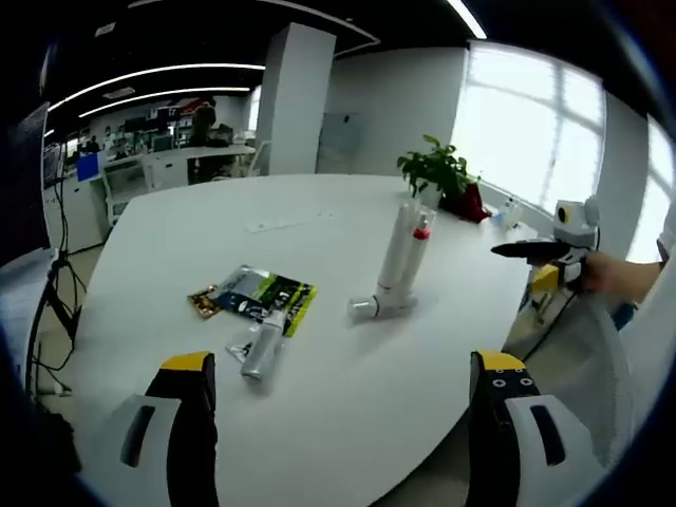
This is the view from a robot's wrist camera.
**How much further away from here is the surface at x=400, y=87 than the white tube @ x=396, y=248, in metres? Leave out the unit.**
2.01

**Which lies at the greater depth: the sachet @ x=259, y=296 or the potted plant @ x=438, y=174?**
potted plant

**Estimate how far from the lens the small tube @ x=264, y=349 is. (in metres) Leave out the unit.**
0.24

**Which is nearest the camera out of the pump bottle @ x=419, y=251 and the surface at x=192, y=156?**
pump bottle @ x=419, y=251

